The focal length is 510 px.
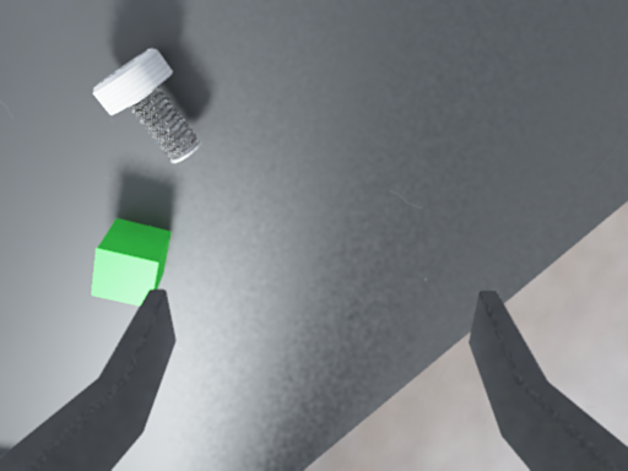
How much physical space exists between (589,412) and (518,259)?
21.4cm

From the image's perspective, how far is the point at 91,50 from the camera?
0.212 metres

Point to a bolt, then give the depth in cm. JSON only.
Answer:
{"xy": [150, 106], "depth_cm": 20.3}

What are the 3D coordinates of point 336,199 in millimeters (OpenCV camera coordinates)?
(11, -18, 250)

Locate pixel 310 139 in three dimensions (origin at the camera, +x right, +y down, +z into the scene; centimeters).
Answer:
(-0.1, -4.4, 23.4)

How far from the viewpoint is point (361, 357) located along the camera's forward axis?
0.307 metres

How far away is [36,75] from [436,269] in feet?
0.691

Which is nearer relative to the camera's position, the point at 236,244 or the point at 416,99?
the point at 416,99

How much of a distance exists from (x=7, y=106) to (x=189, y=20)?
9.1 centimetres

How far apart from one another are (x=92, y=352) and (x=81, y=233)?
0.084 m

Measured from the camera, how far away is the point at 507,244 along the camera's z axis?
26.6 cm

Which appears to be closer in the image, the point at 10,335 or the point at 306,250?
the point at 306,250

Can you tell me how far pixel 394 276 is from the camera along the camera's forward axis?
27.6cm

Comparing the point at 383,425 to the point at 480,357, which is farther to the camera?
the point at 383,425

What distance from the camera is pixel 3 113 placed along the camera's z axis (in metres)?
0.226

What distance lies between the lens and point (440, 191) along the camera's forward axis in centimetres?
24.9

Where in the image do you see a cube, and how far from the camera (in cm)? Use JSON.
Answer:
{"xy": [130, 261], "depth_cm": 23.5}

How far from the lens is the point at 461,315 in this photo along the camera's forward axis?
0.291 m

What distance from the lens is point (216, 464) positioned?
36.0 centimetres
